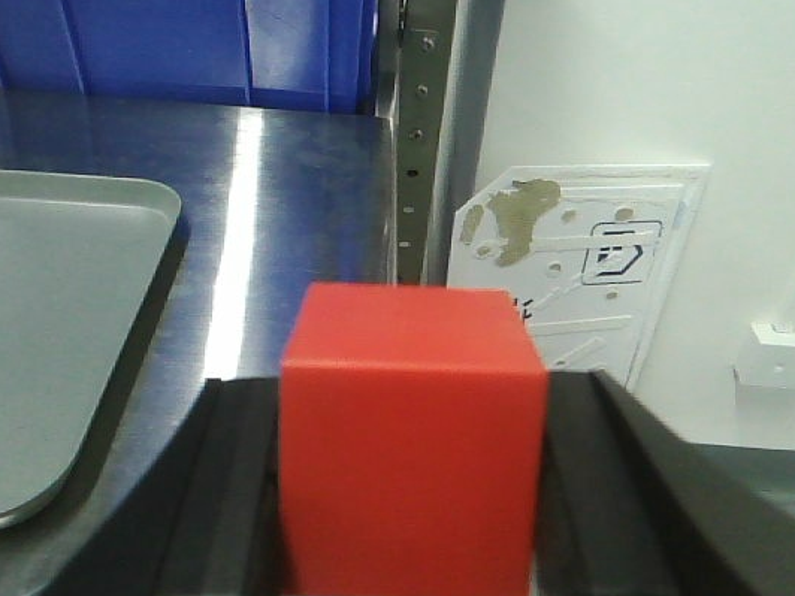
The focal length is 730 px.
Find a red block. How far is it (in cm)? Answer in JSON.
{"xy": [414, 384], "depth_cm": 8.8}
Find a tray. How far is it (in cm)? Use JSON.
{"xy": [42, 260], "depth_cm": 41.1}
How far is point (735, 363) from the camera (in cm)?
109.9
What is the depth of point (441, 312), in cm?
11.0
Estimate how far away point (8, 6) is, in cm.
54.4
